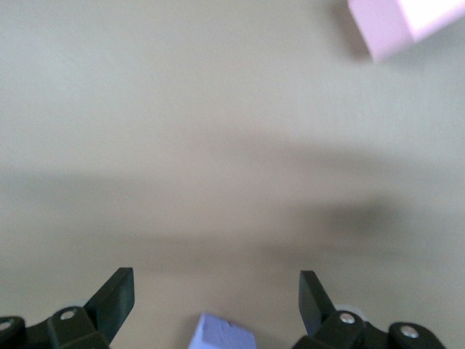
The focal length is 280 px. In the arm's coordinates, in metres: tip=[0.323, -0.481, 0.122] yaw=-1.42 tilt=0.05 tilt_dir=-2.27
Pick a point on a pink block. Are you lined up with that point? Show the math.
Pink block: pixel (391, 25)
Going straight down, the gripper lands at: (220, 222)
Offset right in the image ≈ 0.148 m
Offset up in the image ≈ 0.175 m
Image right, in the arm's axes = (cos(yaw), sin(yaw)) = (cos(-1.42), sin(-1.42)) = (0.150, -0.989)
Image up, in the arm's axes = (-sin(yaw), cos(yaw)) = (0.989, 0.150)
Move = offset right × image right + offset up × image up = 0.148 × (0.150, -0.989) + 0.175 × (0.989, 0.150) = (0.195, -0.120) m
Target = tip + move = (0.323, -0.481) + (0.195, -0.120) = (0.518, -0.601) m
Length of the move = √(0.195² + (-0.120)²) = 0.229 m
Lined up (within 0.02 m)? 0.229 ≥ 0.02, so no
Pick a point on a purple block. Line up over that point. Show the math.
Purple block: pixel (215, 334)
Going straight down, the gripper lands at: (220, 222)
Offset right in the image ≈ -0.008 m
Offset up in the image ≈ -0.112 m
Image right, in the arm's axes = (cos(yaw), sin(yaw)) = (cos(-1.42), sin(-1.42)) = (0.150, -0.989)
Image up, in the arm's axes = (-sin(yaw), cos(yaw)) = (0.989, 0.150)
Move = offset right × image right + offset up × image up = -0.008 × (0.150, -0.989) + (-0.112) × (0.989, 0.150) = (-0.112, -0.009) m
Target = tip + move = (0.323, -0.481) + (-0.112, -0.009) = (0.211, -0.490) m
Length of the move = √((-0.112)² + (-0.009)²) = 0.112 m
Already lined up (within 0.02 m)? 0.112 ≥ 0.02, so no
